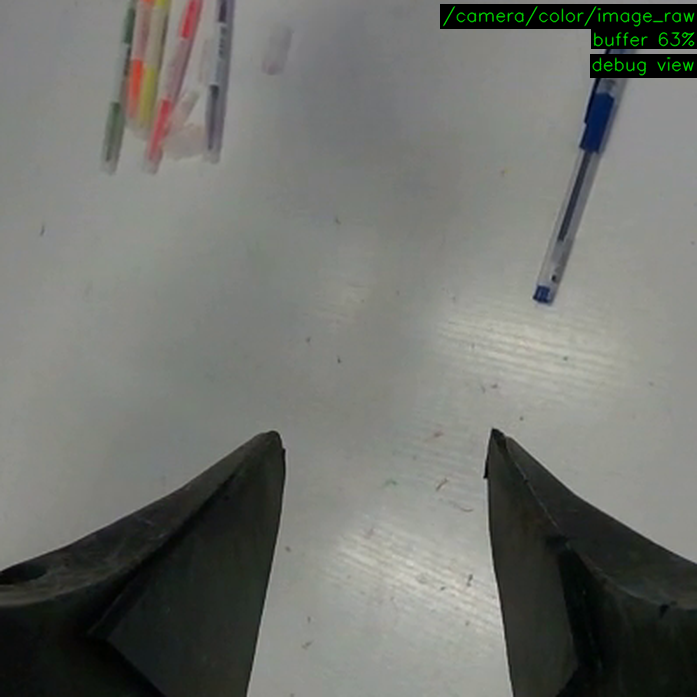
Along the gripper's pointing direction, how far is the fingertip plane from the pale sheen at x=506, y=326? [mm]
175 mm
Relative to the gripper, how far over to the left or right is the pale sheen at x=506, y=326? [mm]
right by 59 mm
